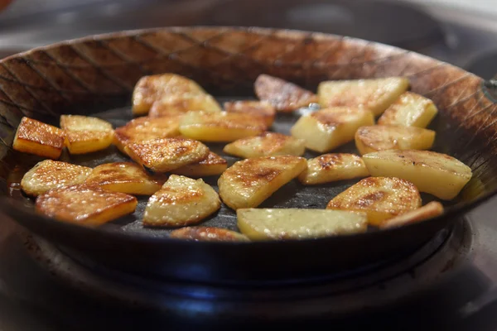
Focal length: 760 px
- camera to the browned potato crust at (39, 139) distance pls
- 41.2cm
- Judging from the image, how far is the browned potato crust at (39, 139) from the pale yellow potato piece at (299, 223)?
- 16.0cm
- please estimate depth for the pale yellow potato piece at (299, 223)
- 33.8cm
- Estimate depth: pixel (417, 103).
- 45.8cm
- I need the actual distance from pixel (204, 281) to pixel (417, 103), not the on-screen one.
- 18.9cm
- Please compute the straight-line distance between pixel (306, 144) and pixel (177, 247).
- 16.8cm
- Please tell me the depth of pixel (204, 281) as seen from the camera.
- 34.4cm
